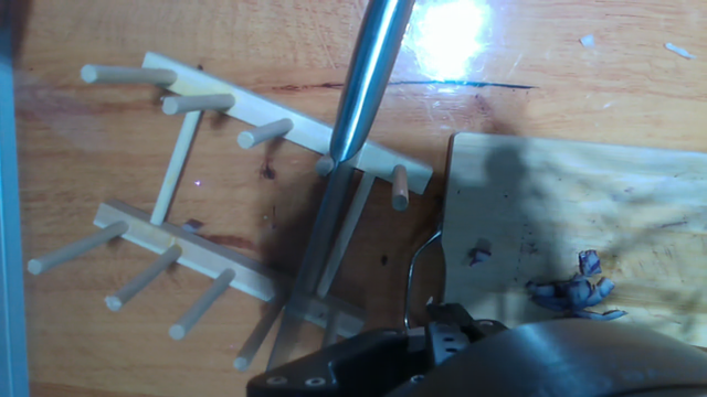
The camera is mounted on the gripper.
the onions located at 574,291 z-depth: 343 millimetres.
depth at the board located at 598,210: 341 millimetres.
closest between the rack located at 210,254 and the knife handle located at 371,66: The knife handle.
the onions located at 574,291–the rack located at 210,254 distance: 259 millimetres.
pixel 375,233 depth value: 374 millimetres.
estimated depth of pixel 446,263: 356 millimetres.
